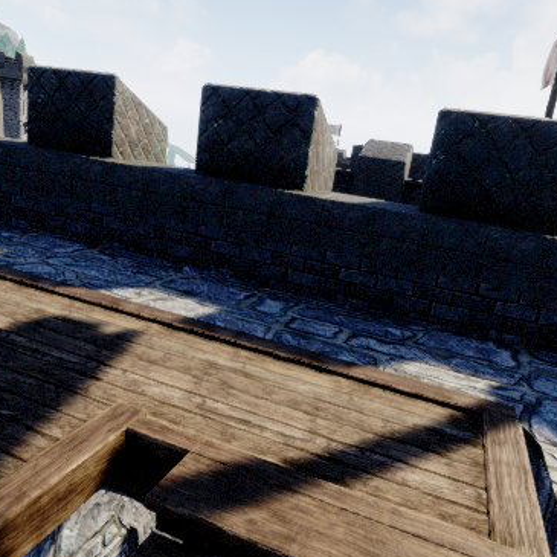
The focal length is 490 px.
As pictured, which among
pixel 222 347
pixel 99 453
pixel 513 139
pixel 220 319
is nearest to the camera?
pixel 99 453

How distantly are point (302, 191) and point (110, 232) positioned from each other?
7.95 ft

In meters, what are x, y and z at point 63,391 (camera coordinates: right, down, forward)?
(-1.20, 0.63, 2.70)

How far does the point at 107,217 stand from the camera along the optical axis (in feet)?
19.3

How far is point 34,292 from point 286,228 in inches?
97.0

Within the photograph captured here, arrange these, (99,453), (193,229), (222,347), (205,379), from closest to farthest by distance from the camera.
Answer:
(99,453), (205,379), (222,347), (193,229)

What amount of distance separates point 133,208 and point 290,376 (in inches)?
133

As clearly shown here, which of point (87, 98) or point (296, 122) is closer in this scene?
point (296, 122)

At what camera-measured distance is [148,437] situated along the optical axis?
2.29 metres

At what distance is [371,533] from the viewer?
1.90 meters

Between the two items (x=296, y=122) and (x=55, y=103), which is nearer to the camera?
(x=296, y=122)

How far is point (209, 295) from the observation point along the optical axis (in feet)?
15.4

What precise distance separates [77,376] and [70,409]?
37 cm

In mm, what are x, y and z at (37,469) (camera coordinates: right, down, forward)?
(-981, 773, 1956)

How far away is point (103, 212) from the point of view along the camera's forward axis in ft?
19.4

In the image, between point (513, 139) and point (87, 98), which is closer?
point (513, 139)

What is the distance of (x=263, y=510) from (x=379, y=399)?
1.41 meters

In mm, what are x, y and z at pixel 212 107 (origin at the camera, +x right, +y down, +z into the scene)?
(-732, -1898, 5436)

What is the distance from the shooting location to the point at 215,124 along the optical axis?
17.9 feet

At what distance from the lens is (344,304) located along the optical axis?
5030mm

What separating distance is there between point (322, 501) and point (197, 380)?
4.12 ft

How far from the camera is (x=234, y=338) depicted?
368 cm

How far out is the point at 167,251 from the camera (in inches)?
224
